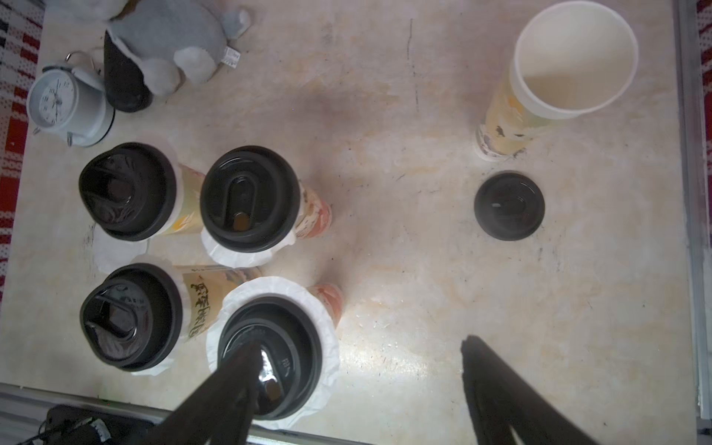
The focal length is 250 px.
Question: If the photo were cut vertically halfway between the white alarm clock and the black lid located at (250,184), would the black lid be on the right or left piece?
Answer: right

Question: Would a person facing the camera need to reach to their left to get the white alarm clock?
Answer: no

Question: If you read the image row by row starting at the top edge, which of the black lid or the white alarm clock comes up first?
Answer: the white alarm clock

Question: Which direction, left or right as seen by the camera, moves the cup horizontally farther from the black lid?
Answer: right

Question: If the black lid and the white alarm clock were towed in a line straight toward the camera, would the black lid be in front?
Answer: yes

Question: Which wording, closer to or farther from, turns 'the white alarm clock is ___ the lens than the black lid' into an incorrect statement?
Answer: closer to

